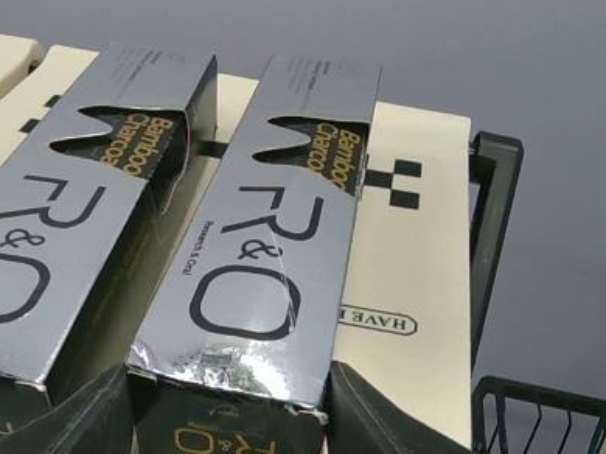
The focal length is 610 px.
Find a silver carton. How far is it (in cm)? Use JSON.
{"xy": [229, 361], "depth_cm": 13.5}
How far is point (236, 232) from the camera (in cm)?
16.8
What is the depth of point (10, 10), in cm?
41.5
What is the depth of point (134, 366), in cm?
13.3
